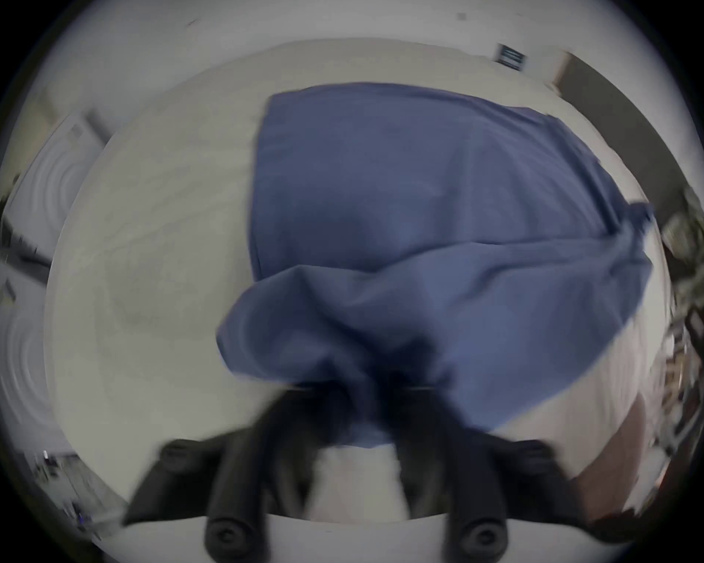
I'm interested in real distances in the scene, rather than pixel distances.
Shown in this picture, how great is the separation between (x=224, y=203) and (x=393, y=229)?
5.54 inches

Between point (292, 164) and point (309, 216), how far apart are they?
6.8 centimetres

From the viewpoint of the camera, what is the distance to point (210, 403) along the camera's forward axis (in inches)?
4.21

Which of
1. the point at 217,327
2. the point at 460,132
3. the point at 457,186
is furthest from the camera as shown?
the point at 460,132

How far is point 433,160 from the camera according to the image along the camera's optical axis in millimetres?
187

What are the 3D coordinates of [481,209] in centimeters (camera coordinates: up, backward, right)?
(7.1, -17.5, 12.7)

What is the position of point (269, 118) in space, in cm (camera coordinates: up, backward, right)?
(21.0, -20.5, -10.7)

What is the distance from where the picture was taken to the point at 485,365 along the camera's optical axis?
0.143 meters

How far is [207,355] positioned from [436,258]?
180 millimetres

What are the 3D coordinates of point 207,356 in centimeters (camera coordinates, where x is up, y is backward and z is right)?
(-5.1, -11.6, -9.8)

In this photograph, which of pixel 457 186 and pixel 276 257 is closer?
pixel 276 257

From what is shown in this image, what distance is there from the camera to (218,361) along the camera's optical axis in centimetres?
11.5

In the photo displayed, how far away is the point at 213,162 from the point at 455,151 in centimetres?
26.0

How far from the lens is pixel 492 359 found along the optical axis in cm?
14.4

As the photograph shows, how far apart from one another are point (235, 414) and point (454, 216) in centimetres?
23.0

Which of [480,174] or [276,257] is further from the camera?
[480,174]

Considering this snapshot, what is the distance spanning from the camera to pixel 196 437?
9.8 cm

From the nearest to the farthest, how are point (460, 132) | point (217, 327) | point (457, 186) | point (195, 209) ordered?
point (217, 327) < point (195, 209) < point (457, 186) < point (460, 132)

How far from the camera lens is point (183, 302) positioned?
12.5 cm

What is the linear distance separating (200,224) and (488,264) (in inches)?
9.80

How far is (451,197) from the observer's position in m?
0.174

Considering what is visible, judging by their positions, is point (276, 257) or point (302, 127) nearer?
point (276, 257)

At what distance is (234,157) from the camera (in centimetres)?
16.1
